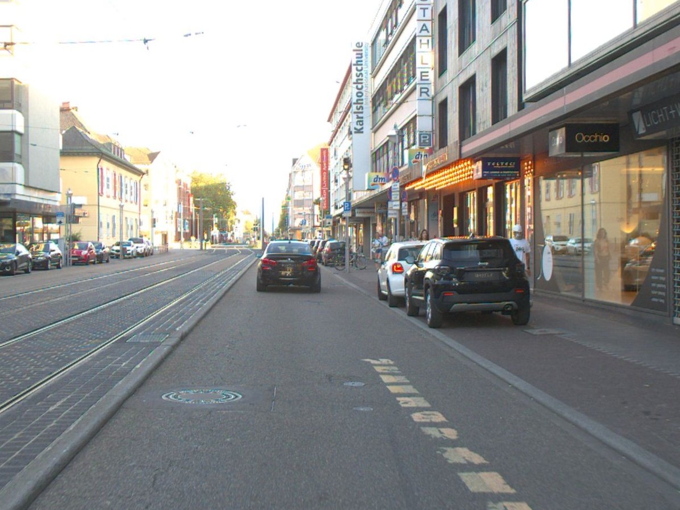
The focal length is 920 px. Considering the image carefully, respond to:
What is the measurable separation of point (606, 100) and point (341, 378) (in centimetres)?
686

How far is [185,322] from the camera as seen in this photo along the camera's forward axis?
15907 millimetres

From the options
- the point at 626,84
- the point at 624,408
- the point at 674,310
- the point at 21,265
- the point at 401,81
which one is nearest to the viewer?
the point at 624,408

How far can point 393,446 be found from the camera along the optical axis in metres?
7.09

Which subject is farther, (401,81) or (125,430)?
(401,81)

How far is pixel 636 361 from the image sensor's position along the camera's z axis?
11.6m

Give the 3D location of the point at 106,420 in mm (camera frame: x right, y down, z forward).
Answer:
(-1897, 1279, 7442)

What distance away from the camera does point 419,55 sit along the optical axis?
38875 mm

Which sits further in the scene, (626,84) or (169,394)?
(626,84)

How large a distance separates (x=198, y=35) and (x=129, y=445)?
14864 millimetres

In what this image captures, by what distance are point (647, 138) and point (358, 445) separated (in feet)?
34.6

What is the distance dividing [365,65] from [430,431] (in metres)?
57.9

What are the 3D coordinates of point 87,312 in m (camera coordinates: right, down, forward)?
(-5.16, 1.11, 18.62)

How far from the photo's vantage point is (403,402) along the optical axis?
29.3 feet

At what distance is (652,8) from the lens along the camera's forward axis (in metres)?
14.5

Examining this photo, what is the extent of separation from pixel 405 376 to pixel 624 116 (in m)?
8.26

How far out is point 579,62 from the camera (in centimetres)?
1798

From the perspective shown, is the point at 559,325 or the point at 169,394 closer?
the point at 169,394

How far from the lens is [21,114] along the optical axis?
5929 centimetres

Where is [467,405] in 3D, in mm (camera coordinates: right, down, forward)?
(1208, 1369, 8882)

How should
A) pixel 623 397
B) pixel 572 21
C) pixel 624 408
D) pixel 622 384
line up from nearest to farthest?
pixel 624 408
pixel 623 397
pixel 622 384
pixel 572 21

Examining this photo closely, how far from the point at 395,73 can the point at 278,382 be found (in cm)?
4286

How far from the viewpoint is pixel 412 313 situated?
1890 cm
